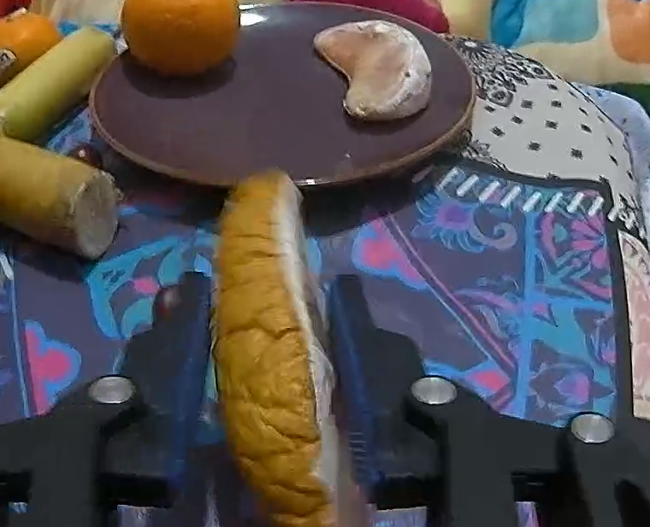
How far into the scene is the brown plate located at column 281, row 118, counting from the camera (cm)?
25.5 centimetres
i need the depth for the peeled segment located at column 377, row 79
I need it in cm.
24.5 centimetres
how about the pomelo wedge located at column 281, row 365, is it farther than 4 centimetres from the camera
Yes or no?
yes
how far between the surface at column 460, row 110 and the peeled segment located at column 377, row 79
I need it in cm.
4.4 centimetres
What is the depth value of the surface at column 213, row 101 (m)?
0.265 metres
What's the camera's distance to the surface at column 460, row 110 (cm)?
23.1 centimetres
